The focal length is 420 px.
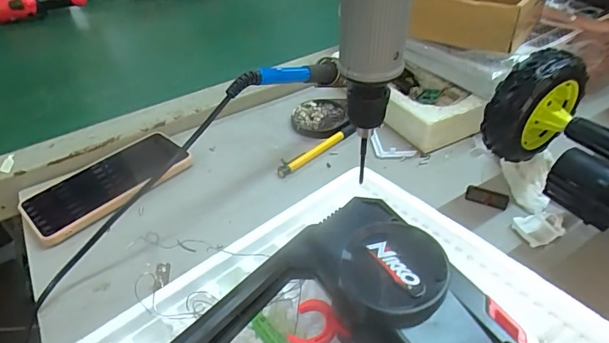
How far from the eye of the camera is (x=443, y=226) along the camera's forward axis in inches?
13.15

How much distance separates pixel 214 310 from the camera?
0.763 feet

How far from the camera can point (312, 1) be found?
1007 mm

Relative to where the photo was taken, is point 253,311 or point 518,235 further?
point 518,235

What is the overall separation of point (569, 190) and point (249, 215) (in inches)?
10.62

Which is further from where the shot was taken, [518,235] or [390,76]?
[518,235]

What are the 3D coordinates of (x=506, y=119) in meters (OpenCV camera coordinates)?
(0.160, -0.041, 0.336)

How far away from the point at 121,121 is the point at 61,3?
0.493 m

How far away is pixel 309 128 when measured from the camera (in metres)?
0.508

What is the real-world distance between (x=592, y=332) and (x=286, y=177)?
0.285m

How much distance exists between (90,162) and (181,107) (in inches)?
4.83

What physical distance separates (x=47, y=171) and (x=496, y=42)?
50.3 centimetres

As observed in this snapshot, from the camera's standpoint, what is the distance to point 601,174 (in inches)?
11.30

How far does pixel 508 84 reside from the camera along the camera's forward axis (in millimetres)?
332

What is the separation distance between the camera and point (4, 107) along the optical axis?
3.079 feet

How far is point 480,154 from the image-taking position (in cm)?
46.1

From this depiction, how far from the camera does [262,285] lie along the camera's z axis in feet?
0.807

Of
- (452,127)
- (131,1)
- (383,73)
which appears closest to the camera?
(383,73)

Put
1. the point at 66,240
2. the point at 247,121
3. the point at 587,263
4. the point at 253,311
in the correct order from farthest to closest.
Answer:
the point at 247,121 → the point at 66,240 → the point at 587,263 → the point at 253,311

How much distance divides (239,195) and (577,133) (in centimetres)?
30.3

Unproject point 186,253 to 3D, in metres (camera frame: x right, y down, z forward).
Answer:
(-0.105, 0.073, 0.375)

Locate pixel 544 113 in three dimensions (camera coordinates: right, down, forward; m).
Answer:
(0.198, -0.047, 0.349)

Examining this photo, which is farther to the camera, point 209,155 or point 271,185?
point 209,155
